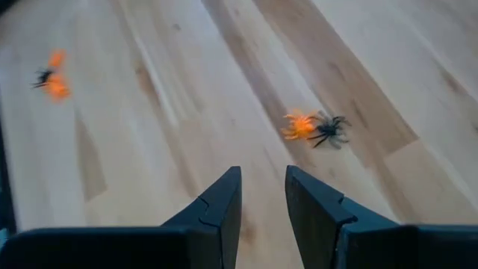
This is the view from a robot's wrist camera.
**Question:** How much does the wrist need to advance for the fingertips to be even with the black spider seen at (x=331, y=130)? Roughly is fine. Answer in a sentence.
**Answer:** The along-axis distance from the fingertips to the black spider seen at (x=331, y=130) works out to 3 in.

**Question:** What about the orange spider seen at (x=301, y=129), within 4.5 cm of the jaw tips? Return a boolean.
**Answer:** false

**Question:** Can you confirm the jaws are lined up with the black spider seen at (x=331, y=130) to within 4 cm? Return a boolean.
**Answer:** false

